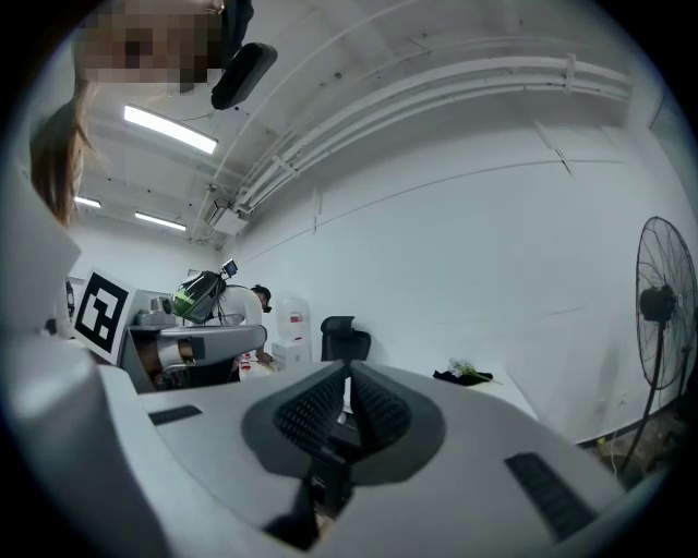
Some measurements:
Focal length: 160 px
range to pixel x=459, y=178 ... 1.02 m
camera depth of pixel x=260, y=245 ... 2.59 m
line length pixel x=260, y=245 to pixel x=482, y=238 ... 2.98 m
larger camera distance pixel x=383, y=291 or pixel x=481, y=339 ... Pixel x=383, y=291
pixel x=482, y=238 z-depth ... 0.90 m
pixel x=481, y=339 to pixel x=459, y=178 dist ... 1.18 m
